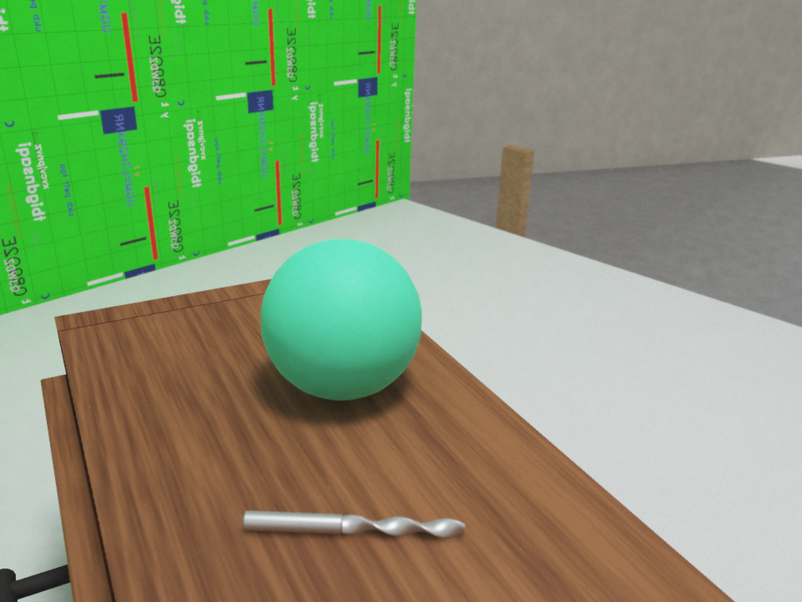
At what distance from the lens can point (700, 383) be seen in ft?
2.087

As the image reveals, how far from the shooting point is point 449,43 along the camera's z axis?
3.299m

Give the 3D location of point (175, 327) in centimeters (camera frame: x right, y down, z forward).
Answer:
(-11.2, 1.3, 35.4)

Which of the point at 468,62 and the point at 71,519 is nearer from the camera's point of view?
the point at 71,519

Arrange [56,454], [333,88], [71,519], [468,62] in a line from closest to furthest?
[71,519], [56,454], [333,88], [468,62]

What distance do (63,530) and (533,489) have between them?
0.169 m

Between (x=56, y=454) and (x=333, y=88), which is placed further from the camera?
(x=333, y=88)

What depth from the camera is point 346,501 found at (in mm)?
245

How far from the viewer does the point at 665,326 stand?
28.93 inches

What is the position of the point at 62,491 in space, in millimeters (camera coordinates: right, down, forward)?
(-130, 73, 272)

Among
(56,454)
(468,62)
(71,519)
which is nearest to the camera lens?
(71,519)

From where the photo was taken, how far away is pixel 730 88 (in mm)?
3923

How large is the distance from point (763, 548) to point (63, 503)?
1.365 ft

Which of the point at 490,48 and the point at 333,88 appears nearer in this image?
the point at 333,88

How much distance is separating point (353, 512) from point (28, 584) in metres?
0.168

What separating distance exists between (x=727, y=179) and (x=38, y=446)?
387.4 centimetres

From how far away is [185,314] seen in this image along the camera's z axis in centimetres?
36.7

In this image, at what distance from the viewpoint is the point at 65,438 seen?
0.301m

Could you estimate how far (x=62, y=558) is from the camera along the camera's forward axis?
1.417 feet

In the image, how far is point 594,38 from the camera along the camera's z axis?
11.583 ft

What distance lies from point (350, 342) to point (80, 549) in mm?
118

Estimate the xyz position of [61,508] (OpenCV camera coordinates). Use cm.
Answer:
(-12.7, 7.7, 26.4)

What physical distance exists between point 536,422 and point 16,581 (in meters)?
0.385
